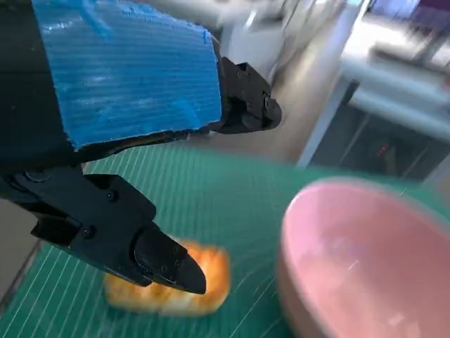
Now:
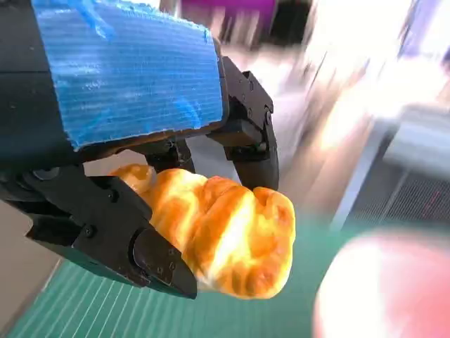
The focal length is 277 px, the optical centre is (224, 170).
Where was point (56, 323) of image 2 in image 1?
hidden
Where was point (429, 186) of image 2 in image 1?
[386, 129]
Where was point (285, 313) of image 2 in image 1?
[258, 233]
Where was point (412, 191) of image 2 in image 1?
[371, 133]
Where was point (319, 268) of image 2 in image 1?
[286, 199]
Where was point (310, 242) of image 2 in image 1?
[280, 178]
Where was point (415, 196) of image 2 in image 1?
[373, 138]
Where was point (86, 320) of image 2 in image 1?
hidden
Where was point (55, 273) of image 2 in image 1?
hidden
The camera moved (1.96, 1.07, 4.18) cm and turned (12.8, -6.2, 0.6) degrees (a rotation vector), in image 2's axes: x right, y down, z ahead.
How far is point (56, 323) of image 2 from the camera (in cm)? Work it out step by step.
In image 1: hidden, so can't triangulate
Depth by eye ≈ 22.2 cm
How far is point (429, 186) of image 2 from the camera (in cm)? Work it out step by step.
In image 1: (386, 129)
Lens distortion: small
Corrected for the turn = (386, 129) rotated by (-12.8, 6.2, -0.6) degrees = (427, 189)
Shift in y = 189 - 186 = 3 px, too small to triangulate
Depth by eye ≈ 117.4 cm
